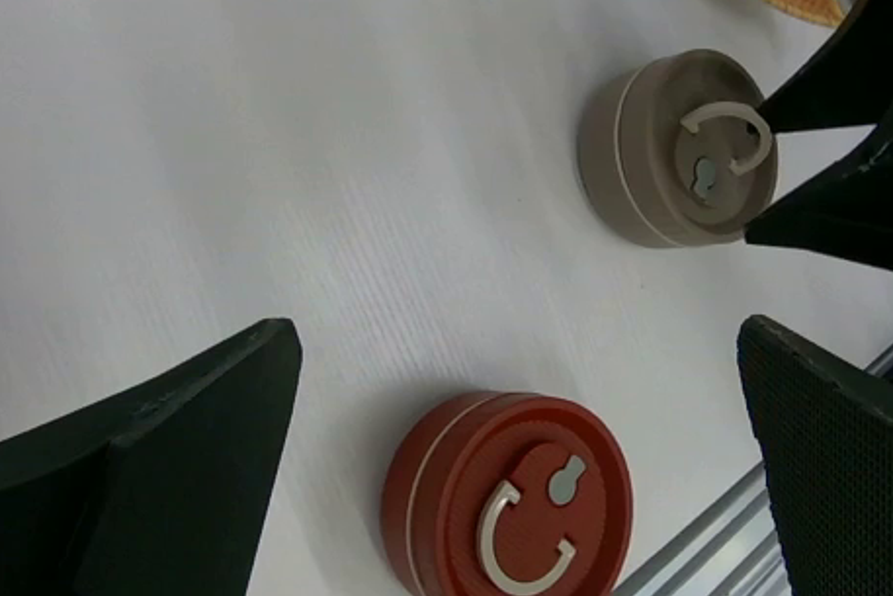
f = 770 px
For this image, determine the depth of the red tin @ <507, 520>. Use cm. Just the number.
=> 34.6
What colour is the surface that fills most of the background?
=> It is white or very pale grey.
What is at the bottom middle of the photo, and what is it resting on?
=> A round red container with a curved handle is resting on a flat, pale surface.
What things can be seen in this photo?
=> There are two round lidded containers, one red and one grey-brown, along with black gripper fingers, some metal rails and part of a tan object at the top right.
